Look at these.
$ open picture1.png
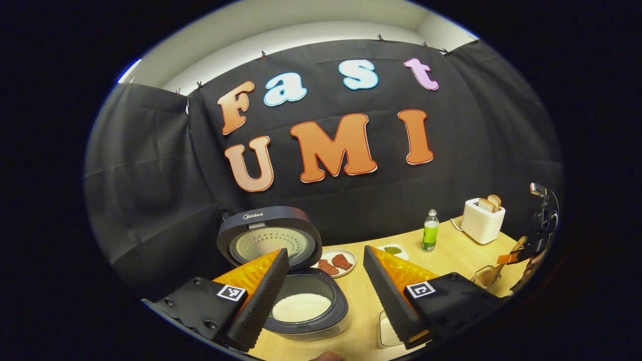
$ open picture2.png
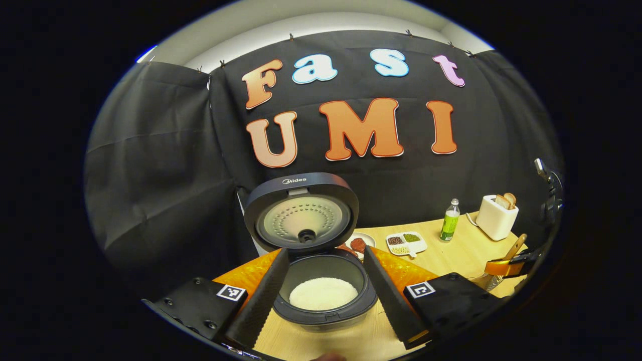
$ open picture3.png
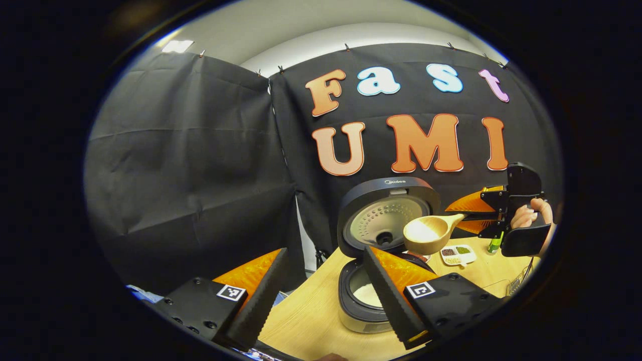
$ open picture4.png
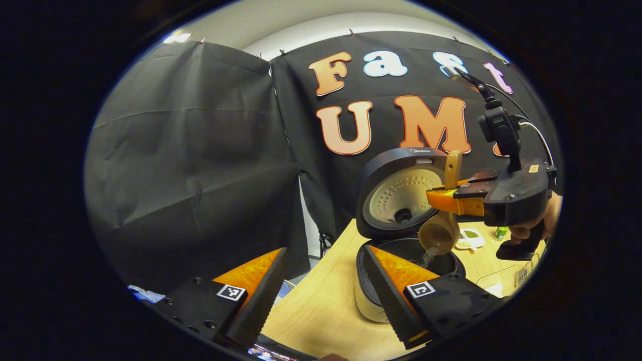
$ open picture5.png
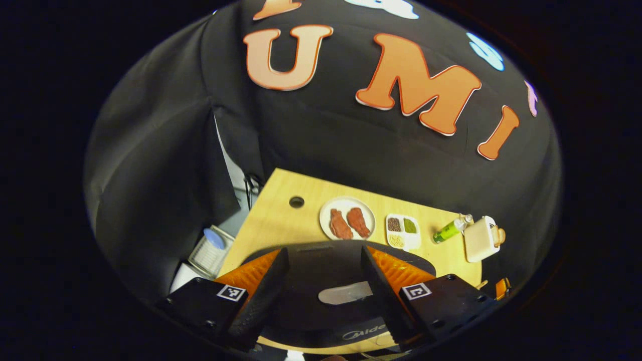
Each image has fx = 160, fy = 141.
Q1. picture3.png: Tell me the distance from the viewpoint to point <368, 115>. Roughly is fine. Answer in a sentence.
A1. The z-distance from the camera to point <368, 115> is 0.71 m.

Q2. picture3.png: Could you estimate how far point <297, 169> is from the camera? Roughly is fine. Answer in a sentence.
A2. Measured from the camera, point <297, 169> is 1.02 m away.

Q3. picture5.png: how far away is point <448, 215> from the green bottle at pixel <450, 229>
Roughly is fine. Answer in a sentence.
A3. Measured in 3D, the distance from the green bottle at pixel <450, 229> to point <448, 215> is 0.24 m.

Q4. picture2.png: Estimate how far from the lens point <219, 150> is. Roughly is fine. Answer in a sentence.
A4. The depth of point <219, 150> is 0.84 m.

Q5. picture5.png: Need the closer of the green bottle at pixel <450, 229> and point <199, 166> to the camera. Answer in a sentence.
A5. Between the green bottle at pixel <450, 229> and point <199, 166>, the one closer to the camera is the green bottle at pixel <450, 229>.

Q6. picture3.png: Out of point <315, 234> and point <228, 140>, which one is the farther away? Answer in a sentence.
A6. Between point <315, 234> and point <228, 140>, the object deeper in the scene is point <315, 234>.

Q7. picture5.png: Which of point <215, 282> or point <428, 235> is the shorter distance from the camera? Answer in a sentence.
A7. In the depth comparison of point <215, 282> and point <428, 235>, the closer one is point <215, 282>.

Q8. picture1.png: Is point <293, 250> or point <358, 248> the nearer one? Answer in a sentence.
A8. From the camera's viewpoint, the closer of point <293, 250> and point <358, 248> is point <293, 250>.

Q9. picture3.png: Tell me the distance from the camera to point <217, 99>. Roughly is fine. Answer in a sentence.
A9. The range from the camera to point <217, 99> is 0.57 m.

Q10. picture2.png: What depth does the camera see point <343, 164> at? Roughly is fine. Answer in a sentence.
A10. Seen from the camera, point <343, 164> lies at a depth of 0.71 m.

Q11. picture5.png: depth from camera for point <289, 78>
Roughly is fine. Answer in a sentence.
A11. Along the camera's viewing axis, point <289, 78> is 0.39 m out.

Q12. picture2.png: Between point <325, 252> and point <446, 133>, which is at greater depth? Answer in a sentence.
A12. Between point <446, 133> and point <325, 252>, the one that lies farther from the camera is point <446, 133>.

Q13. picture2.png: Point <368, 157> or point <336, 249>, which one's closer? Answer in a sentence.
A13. Out of point <336, 249> and point <368, 157>, closest to the camera is point <336, 249>.

